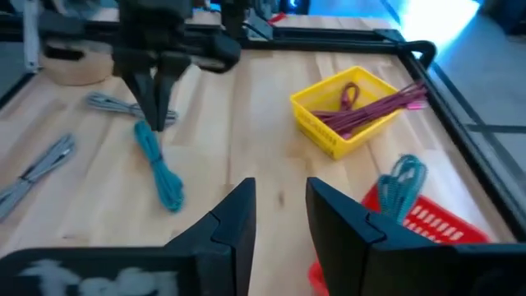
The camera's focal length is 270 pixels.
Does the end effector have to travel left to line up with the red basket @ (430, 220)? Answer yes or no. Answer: no
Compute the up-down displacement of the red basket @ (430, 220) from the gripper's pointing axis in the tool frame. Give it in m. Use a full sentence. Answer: The up/down offset of the red basket @ (430, 220) from the tool axis, in the tool frame, is 0.112 m down.
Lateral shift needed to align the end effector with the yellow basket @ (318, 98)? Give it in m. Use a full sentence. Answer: The left-right offset of the yellow basket @ (318, 98) with respect to the end effector is 0.078 m to the right.
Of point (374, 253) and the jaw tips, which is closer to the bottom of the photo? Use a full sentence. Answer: Point (374, 253) is closer to the bottom edge than the jaw tips.
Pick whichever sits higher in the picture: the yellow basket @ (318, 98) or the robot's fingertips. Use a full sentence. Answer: In the picture, the yellow basket @ (318, 98) appears higher than the robot's fingertips.
